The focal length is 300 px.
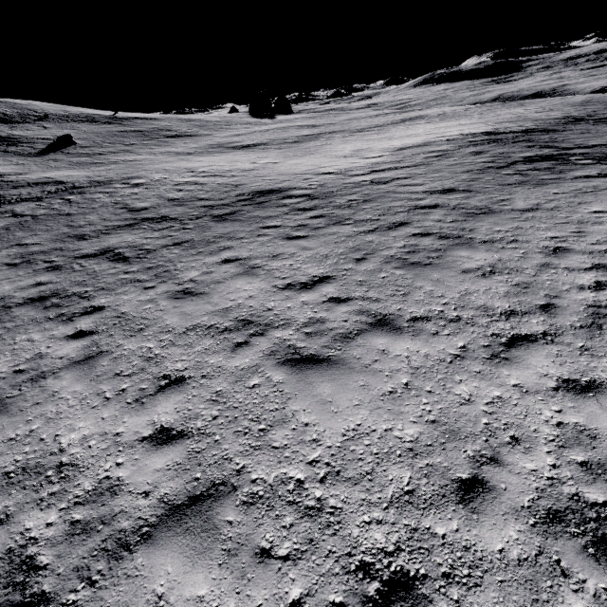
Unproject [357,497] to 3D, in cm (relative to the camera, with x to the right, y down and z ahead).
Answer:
(60, 216, 338)

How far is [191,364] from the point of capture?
554 cm

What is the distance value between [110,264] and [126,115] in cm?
6795

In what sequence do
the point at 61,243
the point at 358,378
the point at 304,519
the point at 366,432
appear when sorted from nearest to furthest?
the point at 304,519, the point at 366,432, the point at 358,378, the point at 61,243

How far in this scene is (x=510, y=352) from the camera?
191 inches

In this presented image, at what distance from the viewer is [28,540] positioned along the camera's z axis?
343cm

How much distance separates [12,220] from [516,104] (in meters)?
51.3

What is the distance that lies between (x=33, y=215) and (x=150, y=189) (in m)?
5.89

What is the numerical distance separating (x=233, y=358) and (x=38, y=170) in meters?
31.2

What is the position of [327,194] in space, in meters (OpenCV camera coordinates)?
(1.11, -4.99, 13.95)

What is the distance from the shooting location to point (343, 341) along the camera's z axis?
555 centimetres

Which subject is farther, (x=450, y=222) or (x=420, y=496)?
(x=450, y=222)

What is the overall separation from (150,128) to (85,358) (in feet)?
174

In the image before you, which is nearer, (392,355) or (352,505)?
(352,505)

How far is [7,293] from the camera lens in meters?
9.00

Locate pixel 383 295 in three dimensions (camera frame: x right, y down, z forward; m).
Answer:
(1.76, -0.18, 6.65)

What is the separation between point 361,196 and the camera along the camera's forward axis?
42.9 ft

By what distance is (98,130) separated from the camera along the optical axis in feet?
141

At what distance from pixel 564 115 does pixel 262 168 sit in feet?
90.9

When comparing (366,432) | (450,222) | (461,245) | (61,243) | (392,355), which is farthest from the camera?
(61,243)

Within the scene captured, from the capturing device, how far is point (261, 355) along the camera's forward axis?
18.1ft

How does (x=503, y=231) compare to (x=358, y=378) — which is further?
(x=503, y=231)

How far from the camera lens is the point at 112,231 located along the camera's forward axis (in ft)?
42.1
